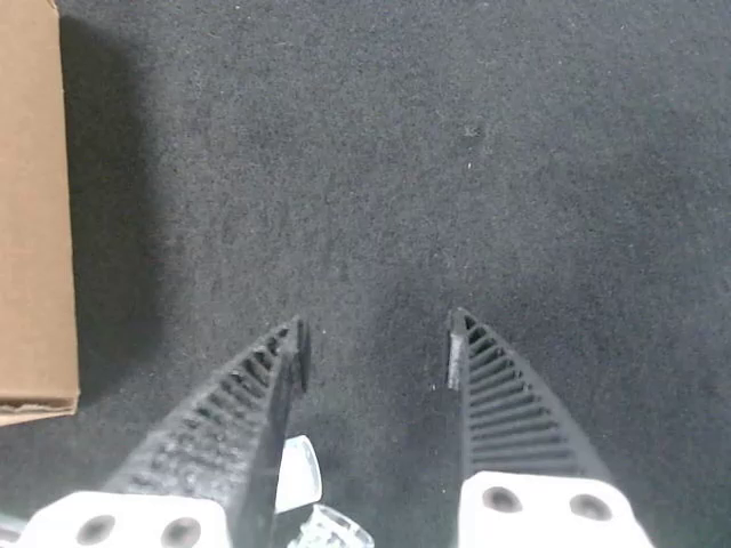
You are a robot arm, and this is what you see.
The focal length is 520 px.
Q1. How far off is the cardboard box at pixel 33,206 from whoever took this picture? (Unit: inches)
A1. 6.2 inches or so.

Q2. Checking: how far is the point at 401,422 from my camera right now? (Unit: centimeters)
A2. The point at 401,422 sits about 16.8 centimeters away.

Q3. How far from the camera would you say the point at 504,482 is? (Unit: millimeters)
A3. That's 80 millimeters.

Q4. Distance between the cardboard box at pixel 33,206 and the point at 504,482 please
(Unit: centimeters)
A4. They're about 15.2 centimeters apart.

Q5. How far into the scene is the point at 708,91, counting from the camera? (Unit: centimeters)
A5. I'd say 20.1 centimeters.

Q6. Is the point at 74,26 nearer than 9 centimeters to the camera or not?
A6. no

